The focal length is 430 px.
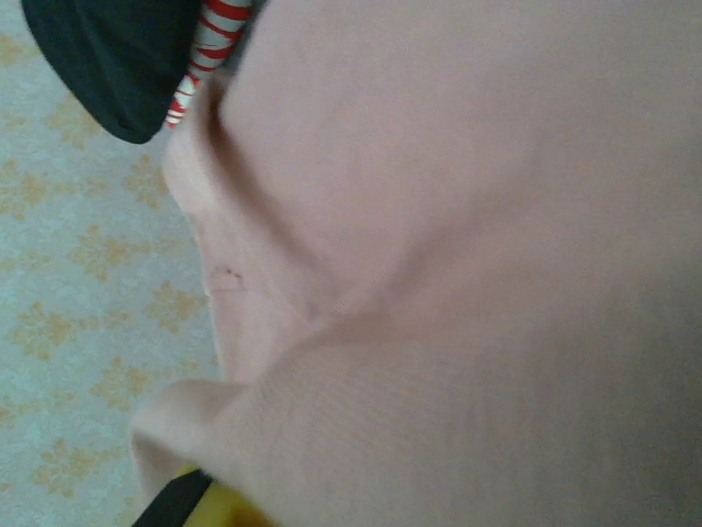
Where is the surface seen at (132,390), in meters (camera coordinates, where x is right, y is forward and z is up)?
(-0.241, 0.459, -0.141)

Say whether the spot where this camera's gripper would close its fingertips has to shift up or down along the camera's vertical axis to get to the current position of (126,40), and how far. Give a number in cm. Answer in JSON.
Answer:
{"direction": "up", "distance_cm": 13.1}

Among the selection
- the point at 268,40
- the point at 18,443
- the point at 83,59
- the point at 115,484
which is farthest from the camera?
the point at 115,484

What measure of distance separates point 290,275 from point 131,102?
16.3 centimetres

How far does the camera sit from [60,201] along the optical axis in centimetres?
43.8

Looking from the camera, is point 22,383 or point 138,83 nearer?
point 138,83

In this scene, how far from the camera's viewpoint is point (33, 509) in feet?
1.363

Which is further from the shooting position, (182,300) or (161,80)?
(182,300)

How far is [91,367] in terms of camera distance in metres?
0.443

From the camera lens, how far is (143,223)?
47.2 cm

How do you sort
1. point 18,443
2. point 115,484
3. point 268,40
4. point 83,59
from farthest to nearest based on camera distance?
point 115,484 > point 18,443 > point 83,59 > point 268,40

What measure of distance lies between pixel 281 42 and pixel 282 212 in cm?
5.7

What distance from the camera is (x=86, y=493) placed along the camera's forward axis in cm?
43.6

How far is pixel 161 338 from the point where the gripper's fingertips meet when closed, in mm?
442

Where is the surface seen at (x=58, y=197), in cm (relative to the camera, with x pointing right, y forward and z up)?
(-30.5, 43.7, 6.5)

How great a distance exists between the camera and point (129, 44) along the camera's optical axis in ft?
0.613

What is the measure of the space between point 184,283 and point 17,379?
0.178m

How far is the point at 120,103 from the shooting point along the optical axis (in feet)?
0.809

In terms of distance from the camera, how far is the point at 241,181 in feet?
0.547

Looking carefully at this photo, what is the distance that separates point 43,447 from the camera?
16.57 inches

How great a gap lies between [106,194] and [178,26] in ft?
1.131

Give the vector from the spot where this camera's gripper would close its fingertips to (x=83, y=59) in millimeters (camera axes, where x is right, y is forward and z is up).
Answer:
(-155, 148, 149)

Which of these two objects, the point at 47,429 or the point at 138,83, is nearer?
the point at 138,83

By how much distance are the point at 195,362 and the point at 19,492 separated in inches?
7.61

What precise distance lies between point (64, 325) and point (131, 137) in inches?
10.08

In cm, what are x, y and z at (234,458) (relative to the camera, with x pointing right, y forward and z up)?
(-1.9, 6.8, -3.2)
